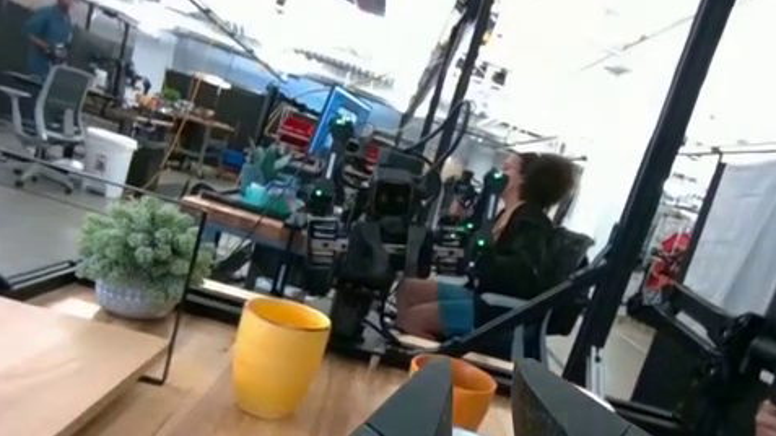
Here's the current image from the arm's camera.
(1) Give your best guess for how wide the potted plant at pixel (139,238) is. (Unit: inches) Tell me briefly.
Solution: The width across the potted plant at pixel (139,238) works out to 4.9 inches.
